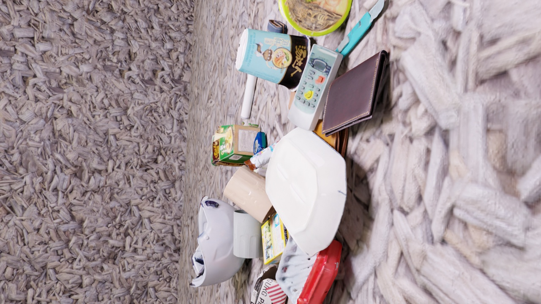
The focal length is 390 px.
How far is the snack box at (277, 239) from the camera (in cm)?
81.2
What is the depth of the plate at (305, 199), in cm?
62.5
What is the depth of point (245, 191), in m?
0.801
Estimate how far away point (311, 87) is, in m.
0.624
